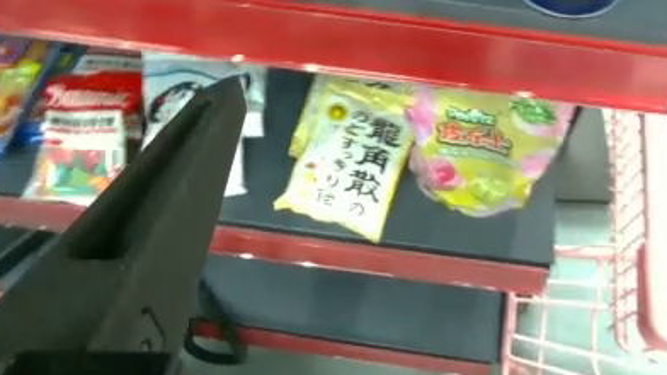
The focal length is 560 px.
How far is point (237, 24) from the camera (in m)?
0.308
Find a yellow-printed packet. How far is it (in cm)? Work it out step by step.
Position in the image: (347, 173)
Edges: (326, 220), (368, 94)
Apparent size = √((368 - 326)² + (220 - 94)²) = 133 px
True size ≈ 17.2 cm
Distance = focal length × true size / apparent size = 560 × 17.2 / 133 = 72.4 cm
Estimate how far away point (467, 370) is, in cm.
99.1
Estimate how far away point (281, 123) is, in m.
0.736
